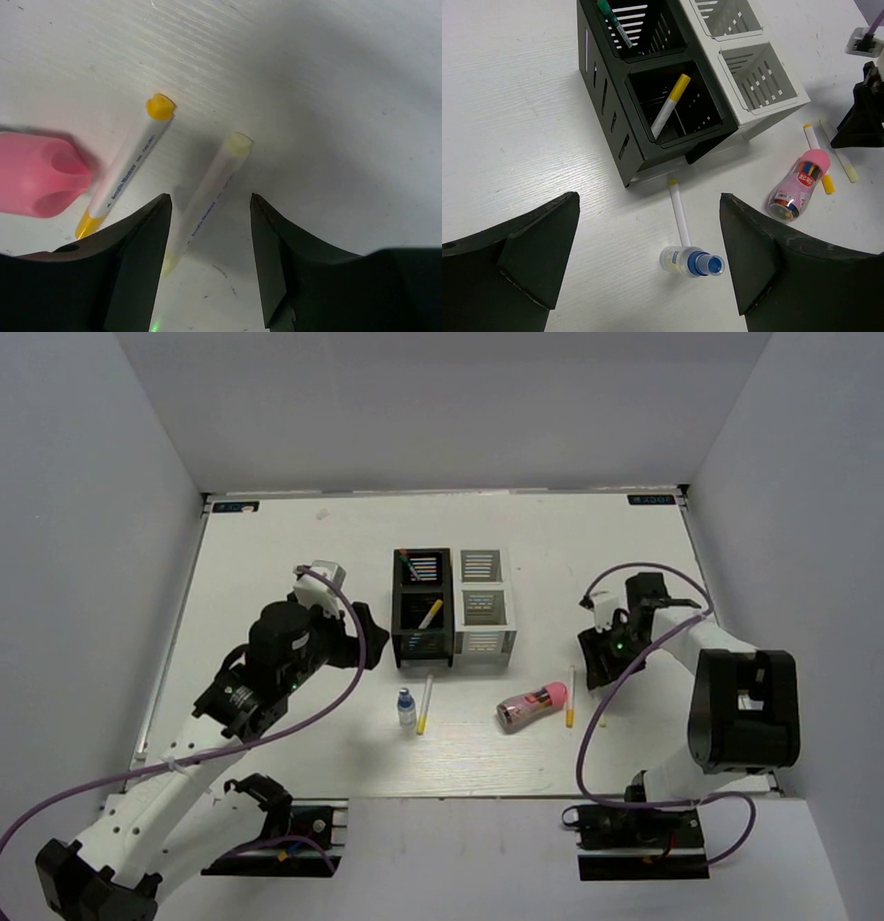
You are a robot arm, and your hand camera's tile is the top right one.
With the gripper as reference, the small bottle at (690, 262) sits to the right.
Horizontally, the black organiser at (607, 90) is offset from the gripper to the left.
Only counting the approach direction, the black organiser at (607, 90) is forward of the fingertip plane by 0.159m.
